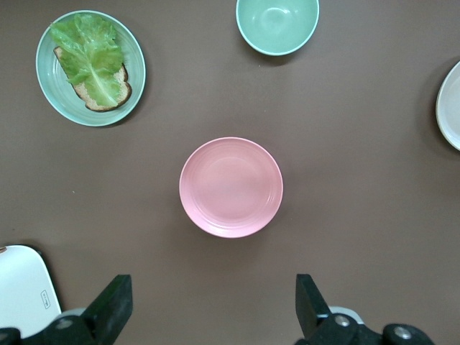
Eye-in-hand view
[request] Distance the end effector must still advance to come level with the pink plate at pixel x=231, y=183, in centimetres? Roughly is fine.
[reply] 39 cm
